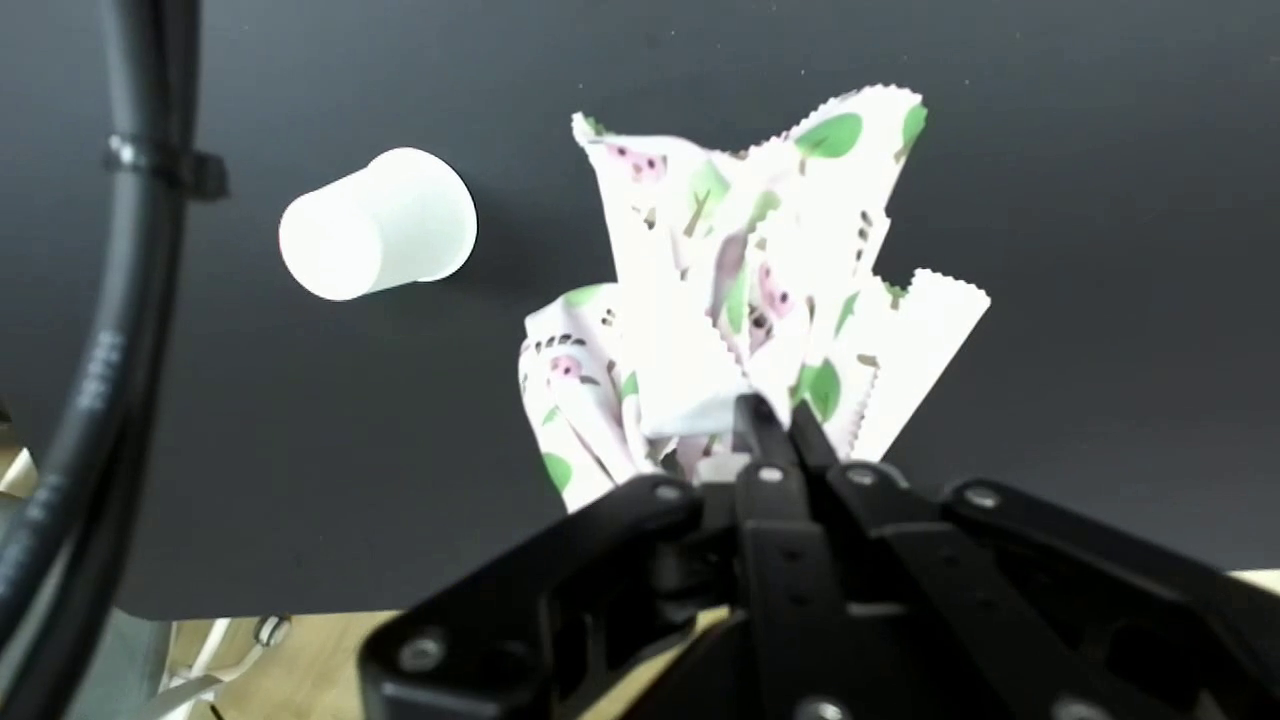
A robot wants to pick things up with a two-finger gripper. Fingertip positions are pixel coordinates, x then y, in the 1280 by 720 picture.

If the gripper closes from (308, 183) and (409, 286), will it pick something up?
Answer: Yes

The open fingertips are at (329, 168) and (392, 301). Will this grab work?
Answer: Yes

